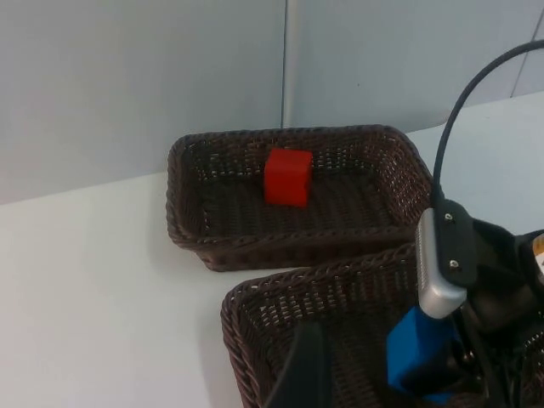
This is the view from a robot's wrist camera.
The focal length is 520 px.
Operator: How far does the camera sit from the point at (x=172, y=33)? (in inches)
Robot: 22.3
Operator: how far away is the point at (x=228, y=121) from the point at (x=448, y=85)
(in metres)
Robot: 0.340
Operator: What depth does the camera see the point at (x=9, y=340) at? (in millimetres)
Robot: 501
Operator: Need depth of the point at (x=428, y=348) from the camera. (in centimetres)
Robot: 40.4
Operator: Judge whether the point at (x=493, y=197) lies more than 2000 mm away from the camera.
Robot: no
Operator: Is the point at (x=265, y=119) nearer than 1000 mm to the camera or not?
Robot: yes
